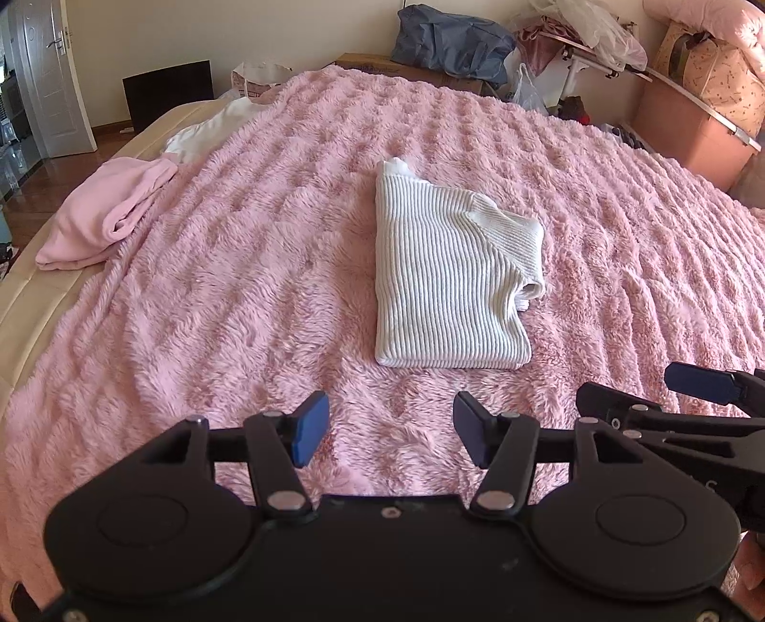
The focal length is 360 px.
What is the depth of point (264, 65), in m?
1.444
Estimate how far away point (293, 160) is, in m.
0.535
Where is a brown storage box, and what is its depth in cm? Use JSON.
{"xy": [668, 122], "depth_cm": 108.1}
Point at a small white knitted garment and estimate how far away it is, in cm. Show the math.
Pixel: (458, 262)
Opposite edges: (376, 262), (541, 264)
Size in pixels = sqrt((541 - 376)^2 + (264 - 262)^2) = 165 px
Real size: about 19.2 cm
Depth = focal length * real size / size in pixels = 360 * 19.2 / 165 = 41.9 cm
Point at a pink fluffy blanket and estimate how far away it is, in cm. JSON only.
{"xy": [234, 303], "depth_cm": 37.1}
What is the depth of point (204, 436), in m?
0.080
